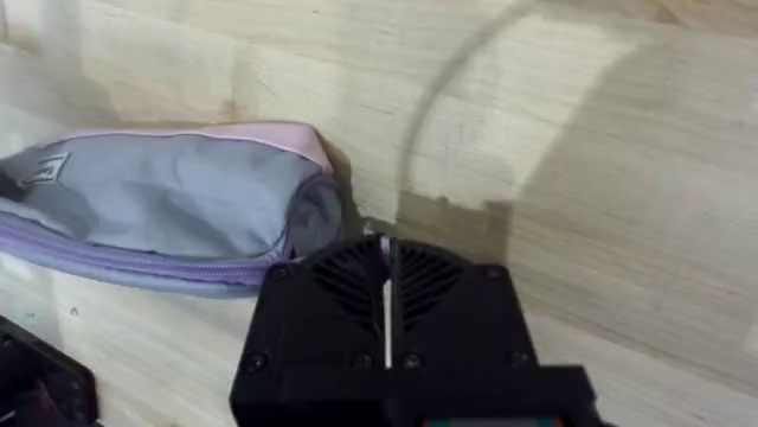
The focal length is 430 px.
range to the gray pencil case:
202 mm
